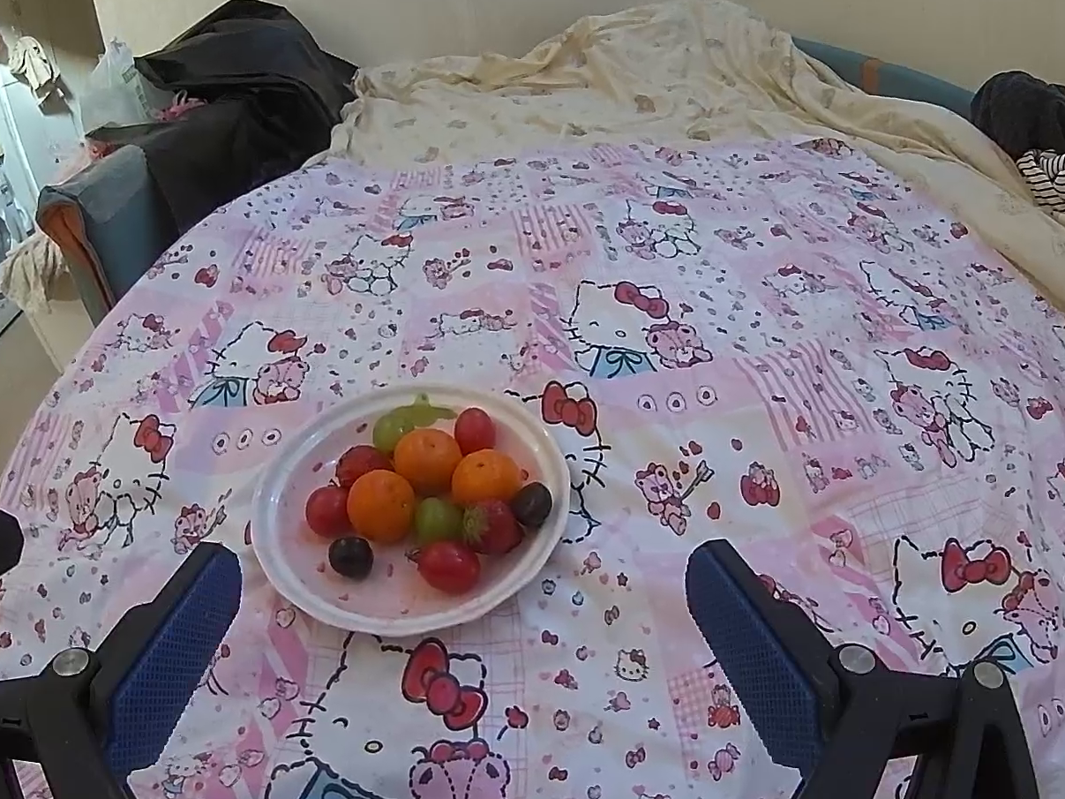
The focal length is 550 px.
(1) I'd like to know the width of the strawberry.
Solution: 0.031 m
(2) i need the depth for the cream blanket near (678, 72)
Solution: 1.139 m
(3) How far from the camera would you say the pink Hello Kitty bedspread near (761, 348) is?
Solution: 0.379 m
